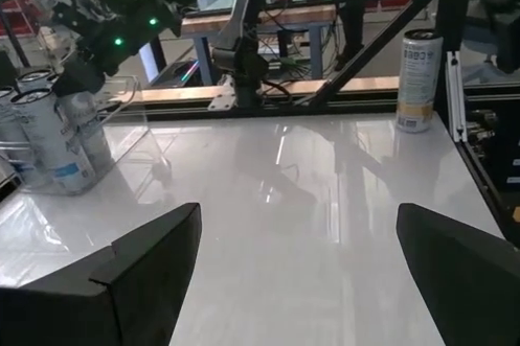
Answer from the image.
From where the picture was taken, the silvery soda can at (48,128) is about 477 mm away.
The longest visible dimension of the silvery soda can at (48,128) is 164 mm.
